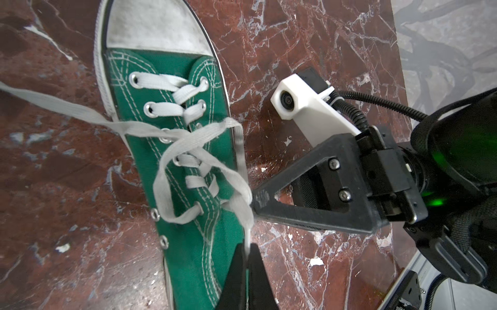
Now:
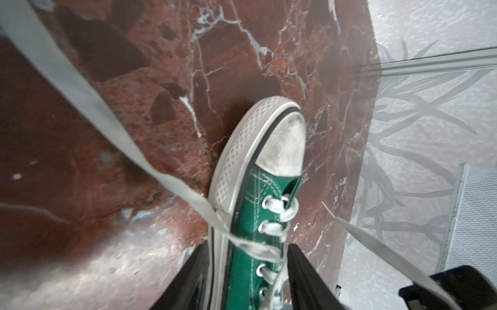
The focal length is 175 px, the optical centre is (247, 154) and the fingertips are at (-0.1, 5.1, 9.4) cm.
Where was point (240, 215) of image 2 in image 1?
[118, 106]
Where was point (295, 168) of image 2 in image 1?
[175, 41]
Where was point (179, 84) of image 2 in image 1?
[18, 16]
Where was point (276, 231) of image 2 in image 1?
[173, 111]
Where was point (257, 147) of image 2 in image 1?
[103, 30]
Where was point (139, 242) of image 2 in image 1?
[46, 162]
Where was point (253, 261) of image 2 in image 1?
[149, 141]
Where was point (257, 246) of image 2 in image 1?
[138, 124]
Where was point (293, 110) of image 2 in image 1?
out of view
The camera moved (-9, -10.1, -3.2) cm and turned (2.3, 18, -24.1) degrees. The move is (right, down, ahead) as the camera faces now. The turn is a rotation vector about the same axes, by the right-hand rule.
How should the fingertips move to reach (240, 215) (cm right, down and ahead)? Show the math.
In image 1: (118, 106)
Lens distortion: small
Without the rotation = (118, 106) rotated by (-2.3, -18, 24.1) degrees = (55, 22)
Parallax in y = 22 - 215 = -193 px
Pixels from centre = 22 - 154 = -132 px
Depth = (focal length * move down - pixels from centre * move ahead) / parallax = (175 * (-10.1) - (-132) * (-3.2)) / (-193) = (-1767.5 - 422.4) / (-193) = -2189.9 / (-193) = 11.3 cm
Right of the camera ~ -0.4 cm
Down from the camera ~ 3.7 cm
Offset = (right, down, depth) - fingertips = (-0.4, 3.7, 11.3) - (-0.1, 5.1, 9.4) = (-0.3, -1.4, 1.9) cm
If I closed now, would that point be between the fingertips? no
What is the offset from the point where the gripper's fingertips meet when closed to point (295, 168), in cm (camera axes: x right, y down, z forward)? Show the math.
In image 1: (175, 41)
Lens distortion: small
Without the rotation = (175, 41) rotated by (-2.3, -18, 24.1) degrees = (167, 1)
Parallax in y = 1 - 168 = -167 px
Pixels from centre = 1 - 154 = -153 px
Depth = (focal length * move down - pixels from centre * move ahead) / parallax = (175 * (-10.1) - (-153) * (-3.2)) / (-167) = (-1767.5 - 489.6) / (-167) = -2257.1 / (-167) = 13.5 cm
Right of the camera = (x - centre x) * depth / focal length = (295 - 247) * 13.5 / 175 = 3.7 cm
Down from the camera = (y - centre y) * depth / focal length = (168 - 154) * 13.5 / 175 = 1.1 cm
Offset = (right, down, depth) - fingertips = (3.7, 1.1, 13.5) - (-0.1, 5.1, 9.4) = (3.8, -4.0, 4.1) cm
If I closed now, would that point be between the fingertips? no
